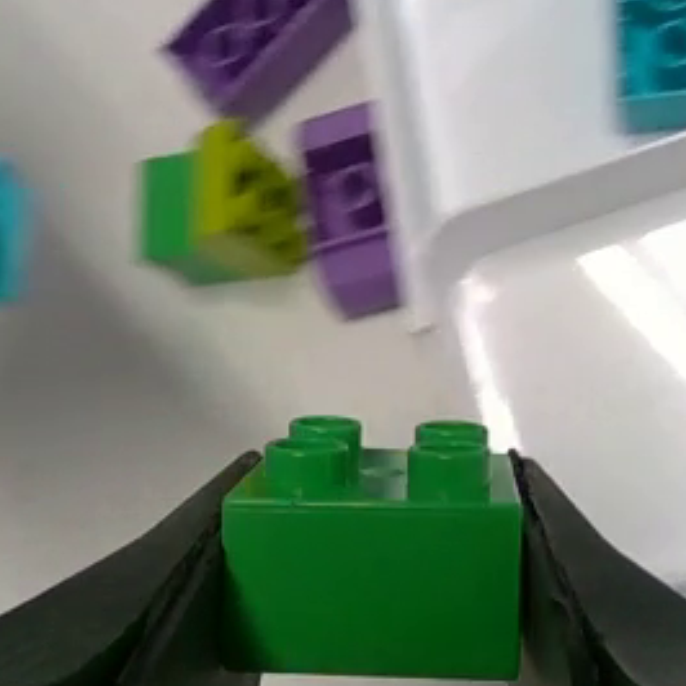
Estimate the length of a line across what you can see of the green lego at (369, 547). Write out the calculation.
Physical size ≈ 3.3 cm
Endpoints: (222, 544), (518, 551)
Size in the image = sqrt((518 - 222)^2 + (551 - 544)^2) = 296 px
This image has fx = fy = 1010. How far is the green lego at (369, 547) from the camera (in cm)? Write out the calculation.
Depth = focal length * physical size / size in the image = 1010 * 3.3 / 296 = 11.3 cm
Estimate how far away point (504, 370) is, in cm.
28.5
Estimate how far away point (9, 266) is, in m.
0.168
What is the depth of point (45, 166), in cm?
34.9
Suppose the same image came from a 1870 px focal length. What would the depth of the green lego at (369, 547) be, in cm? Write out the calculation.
Depth = focal length * physical size / size in the image = 1870 * 3.3 / 296 = 20.8 cm
